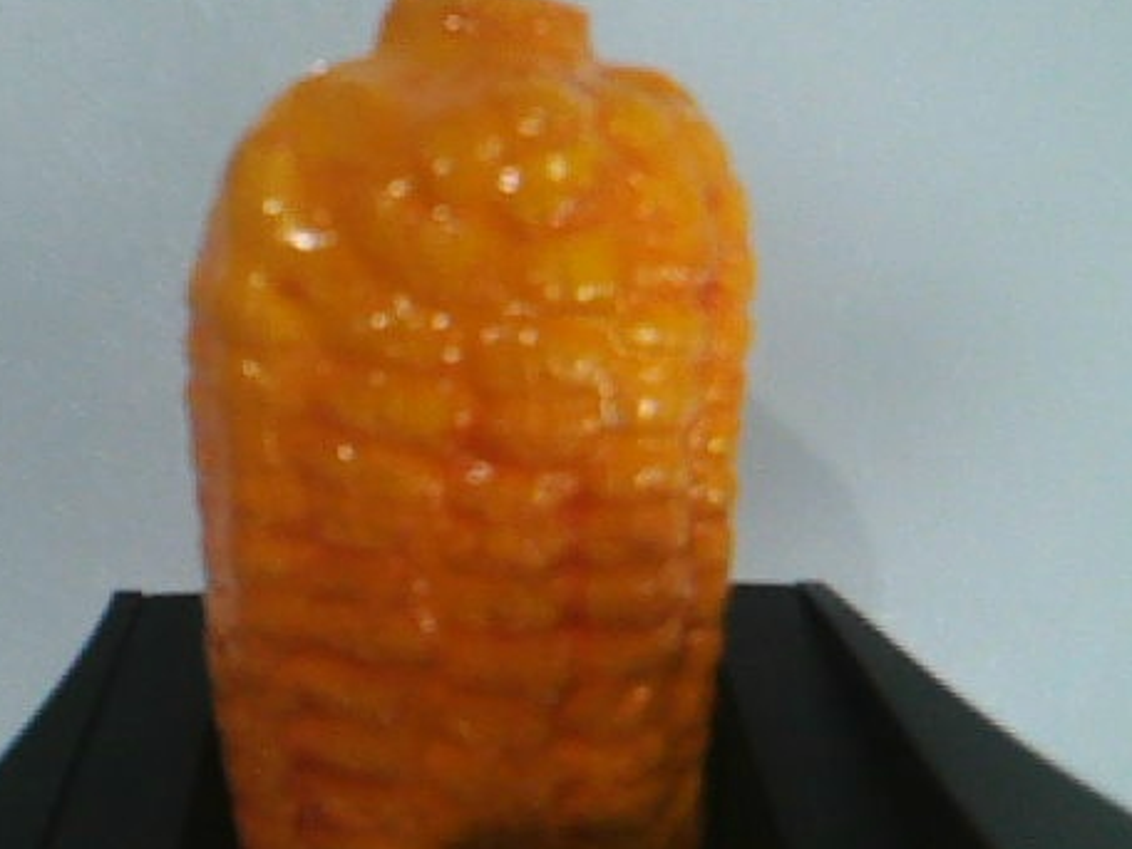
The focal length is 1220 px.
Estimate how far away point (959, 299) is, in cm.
17.0
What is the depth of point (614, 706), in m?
0.086
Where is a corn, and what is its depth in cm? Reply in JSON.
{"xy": [472, 281], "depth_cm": 7.9}
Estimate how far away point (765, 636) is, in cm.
10.4
